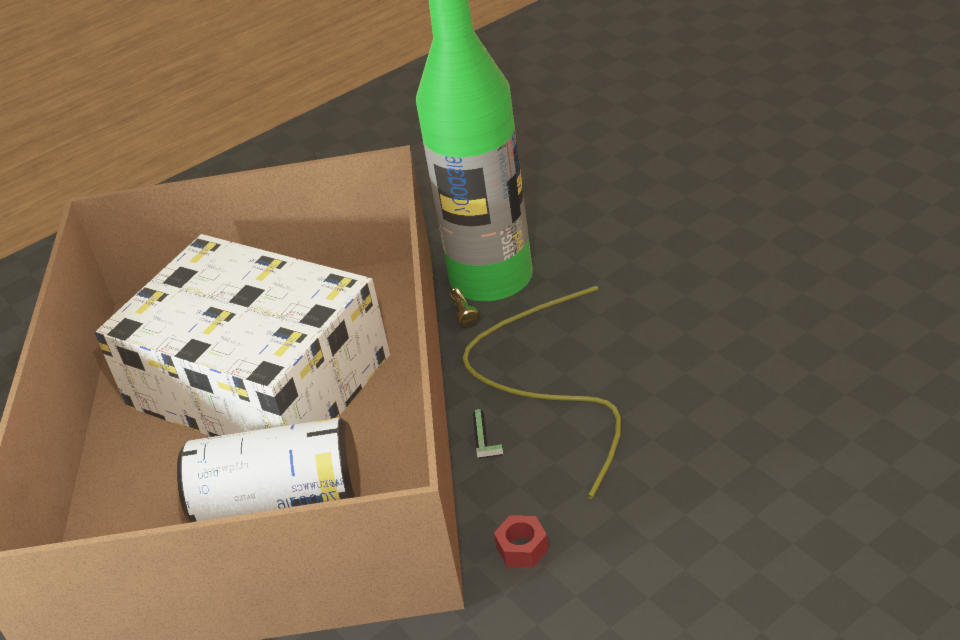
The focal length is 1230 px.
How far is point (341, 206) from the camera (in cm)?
109.2
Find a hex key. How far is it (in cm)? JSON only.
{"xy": [482, 438], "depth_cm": 94.4}
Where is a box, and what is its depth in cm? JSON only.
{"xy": [244, 340], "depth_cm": 94.3}
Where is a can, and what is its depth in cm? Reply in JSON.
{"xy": [267, 470], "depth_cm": 87.1}
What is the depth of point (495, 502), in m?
0.903
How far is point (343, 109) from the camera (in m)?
1.363
